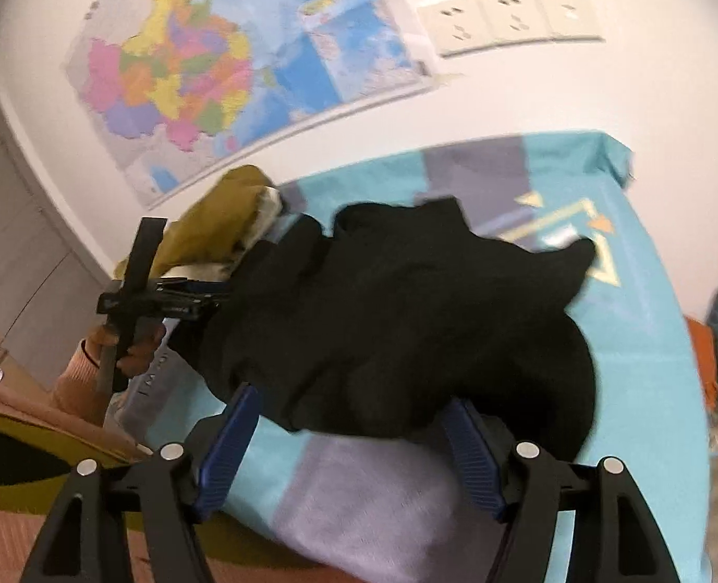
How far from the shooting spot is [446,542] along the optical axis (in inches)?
5.83

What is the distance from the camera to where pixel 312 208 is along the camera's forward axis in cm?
60.7

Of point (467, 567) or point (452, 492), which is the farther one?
point (452, 492)

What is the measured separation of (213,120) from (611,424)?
0.771 m

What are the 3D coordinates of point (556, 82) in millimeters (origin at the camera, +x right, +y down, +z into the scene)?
(287, -304, 329)

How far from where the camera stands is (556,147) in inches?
15.33

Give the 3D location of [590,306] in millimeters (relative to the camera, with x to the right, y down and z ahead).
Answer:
(198, 11, 224)

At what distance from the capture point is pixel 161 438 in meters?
0.326

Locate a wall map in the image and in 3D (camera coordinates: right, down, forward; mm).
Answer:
(242,62), at (-205, -417, 447)

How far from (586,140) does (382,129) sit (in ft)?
1.103

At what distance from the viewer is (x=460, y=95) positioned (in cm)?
40.7

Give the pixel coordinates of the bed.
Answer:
(633, 333)

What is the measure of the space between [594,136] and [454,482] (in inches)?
19.62

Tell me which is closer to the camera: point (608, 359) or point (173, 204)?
point (608, 359)

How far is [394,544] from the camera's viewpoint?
0.160m

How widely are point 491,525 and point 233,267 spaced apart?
0.481 metres

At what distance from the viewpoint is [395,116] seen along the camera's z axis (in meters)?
0.469

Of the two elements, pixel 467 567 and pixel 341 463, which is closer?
pixel 467 567

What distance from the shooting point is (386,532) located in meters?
0.169
